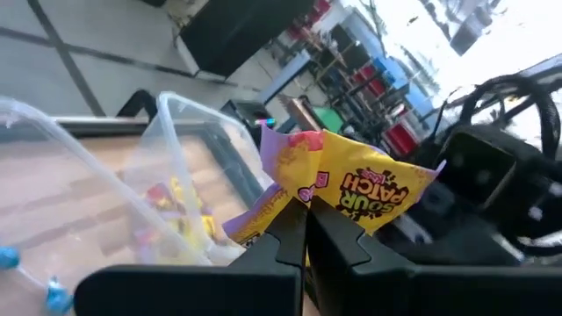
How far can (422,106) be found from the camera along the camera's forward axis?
13.241 feet

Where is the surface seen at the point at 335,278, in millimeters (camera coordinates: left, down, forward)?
(-13, 29, 71)

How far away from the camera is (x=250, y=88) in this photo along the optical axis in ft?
13.269

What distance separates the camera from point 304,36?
14.431 ft

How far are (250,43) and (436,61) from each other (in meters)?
2.906

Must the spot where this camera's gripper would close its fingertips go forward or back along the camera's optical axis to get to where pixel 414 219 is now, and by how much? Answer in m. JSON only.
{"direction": "forward", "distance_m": 0.089}

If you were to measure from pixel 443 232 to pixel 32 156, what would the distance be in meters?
0.468

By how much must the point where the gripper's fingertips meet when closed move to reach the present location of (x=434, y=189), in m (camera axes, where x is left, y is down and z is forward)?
(-0.098, 0.001, 0.092)

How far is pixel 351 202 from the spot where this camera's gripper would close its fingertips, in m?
0.018

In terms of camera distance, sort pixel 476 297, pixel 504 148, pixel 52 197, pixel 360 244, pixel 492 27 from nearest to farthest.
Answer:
1. pixel 476 297
2. pixel 360 244
3. pixel 504 148
4. pixel 52 197
5. pixel 492 27

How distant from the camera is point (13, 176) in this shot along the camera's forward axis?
33.4 cm

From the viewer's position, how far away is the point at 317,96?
4.348 m

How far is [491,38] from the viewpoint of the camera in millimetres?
3861

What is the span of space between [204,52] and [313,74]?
193.2 centimetres

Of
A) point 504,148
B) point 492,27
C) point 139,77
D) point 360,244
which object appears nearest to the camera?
point 360,244

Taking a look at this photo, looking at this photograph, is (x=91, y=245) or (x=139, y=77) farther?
(x=139, y=77)

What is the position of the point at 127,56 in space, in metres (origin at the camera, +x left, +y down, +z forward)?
(1.248, -0.834, 2.266)

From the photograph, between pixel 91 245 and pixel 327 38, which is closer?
pixel 91 245

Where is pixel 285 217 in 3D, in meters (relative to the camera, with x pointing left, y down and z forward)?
(-0.001, 0.017, 0.084)

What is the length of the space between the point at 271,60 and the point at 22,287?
4723mm

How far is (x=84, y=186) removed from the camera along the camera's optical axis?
393mm

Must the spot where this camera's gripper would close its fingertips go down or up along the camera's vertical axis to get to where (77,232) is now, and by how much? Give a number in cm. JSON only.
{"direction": "down", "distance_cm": 7.0}

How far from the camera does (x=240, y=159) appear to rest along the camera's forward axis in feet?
2.430

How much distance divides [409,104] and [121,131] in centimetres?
421.5

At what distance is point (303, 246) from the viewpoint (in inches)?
2.64

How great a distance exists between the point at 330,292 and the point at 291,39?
15.781 feet

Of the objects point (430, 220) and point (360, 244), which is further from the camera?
point (430, 220)
